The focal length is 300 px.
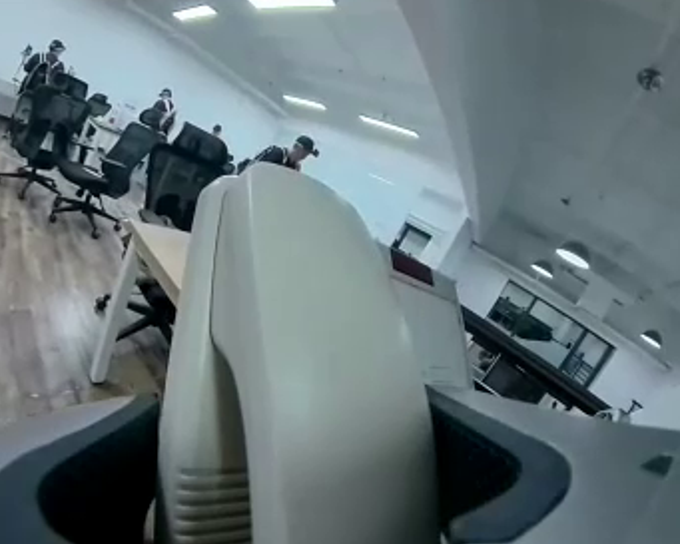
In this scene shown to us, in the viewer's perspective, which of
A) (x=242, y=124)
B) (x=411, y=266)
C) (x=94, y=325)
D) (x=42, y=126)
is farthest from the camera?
(x=242, y=124)

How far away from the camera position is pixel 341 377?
8.4 centimetres

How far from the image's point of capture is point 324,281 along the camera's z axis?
0.321ft

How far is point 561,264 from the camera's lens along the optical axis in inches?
222.88

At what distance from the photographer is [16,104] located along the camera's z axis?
1499 mm

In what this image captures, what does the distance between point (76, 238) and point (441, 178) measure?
18.966ft

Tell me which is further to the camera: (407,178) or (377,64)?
(407,178)

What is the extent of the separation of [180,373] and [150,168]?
1.649 m

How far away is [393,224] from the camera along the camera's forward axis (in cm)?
581.4

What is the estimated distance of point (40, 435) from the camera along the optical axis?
50mm

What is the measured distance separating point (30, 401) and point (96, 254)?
1.540 metres

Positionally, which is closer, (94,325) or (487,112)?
(94,325)

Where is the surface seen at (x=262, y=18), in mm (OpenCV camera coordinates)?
(-1050, -3947, 3664)

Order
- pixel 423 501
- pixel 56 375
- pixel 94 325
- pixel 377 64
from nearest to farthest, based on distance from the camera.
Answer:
pixel 423 501
pixel 56 375
pixel 94 325
pixel 377 64

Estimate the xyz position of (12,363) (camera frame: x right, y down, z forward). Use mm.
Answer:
(-1346, 431, 798)

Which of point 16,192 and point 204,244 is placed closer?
point 204,244

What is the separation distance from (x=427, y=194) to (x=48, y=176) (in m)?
5.997

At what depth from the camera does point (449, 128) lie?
244.7 cm

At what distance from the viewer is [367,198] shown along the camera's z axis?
19.327 feet

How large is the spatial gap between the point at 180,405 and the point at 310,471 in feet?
0.137

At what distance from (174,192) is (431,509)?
1.716 meters

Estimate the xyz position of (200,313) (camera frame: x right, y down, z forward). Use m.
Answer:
(-0.044, 0.014, 0.089)

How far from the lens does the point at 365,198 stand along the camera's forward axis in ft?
19.333
